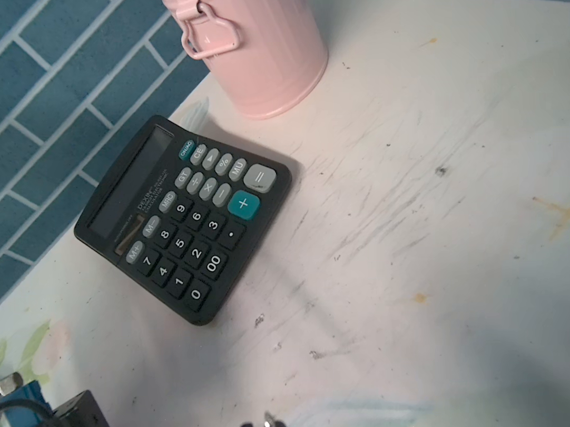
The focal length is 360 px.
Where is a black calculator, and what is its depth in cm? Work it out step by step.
Pixel: (188, 198)
Edges: (137, 282), (222, 142)
Size in the image = sqrt((222 - 137)**2 + (282 - 142)**2) = 164 px
Real size ~ 11.7 cm
Depth = focal length * real size / size in the image = 360 * 11.7 / 164 = 25.7 cm
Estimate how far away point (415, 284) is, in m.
0.18
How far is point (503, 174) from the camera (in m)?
0.19
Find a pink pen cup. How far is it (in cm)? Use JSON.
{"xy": [237, 5], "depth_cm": 21.7}
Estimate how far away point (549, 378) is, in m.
0.14
